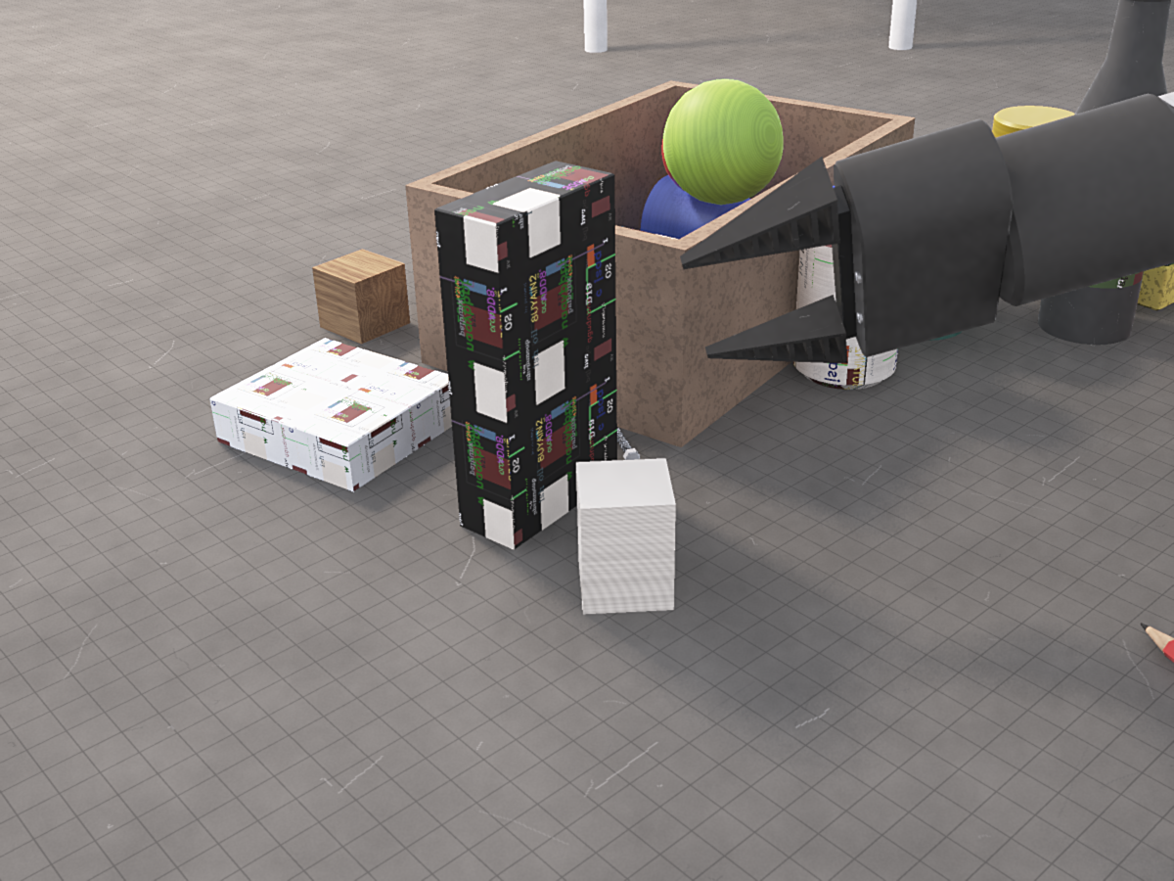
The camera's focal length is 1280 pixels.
Q: Judge whether the cube at pixel [361, 296] lies more than 200 cm away from the camera.
A: No.
Q: Between the block at pixel [625, 535] and the spot at [293, 808], which is further from where the shot was taken?
A: The block at pixel [625, 535].
Q: What's the depth of the box at pixel [529, 344] in this frame? I need it in centimetres.
A: 60.5 cm.
Q: How far into the scene is the spot at [469, 96], counting from the camera? I need it in centimetres.
A: 142.8 cm.
Q: Is distance camera to the spot at [453, 848] smaller than 30 cm?
A: No.
Q: What distance separates the spot at [84, 582] from the camera? I need it in centimetres.
A: 62.9 cm.
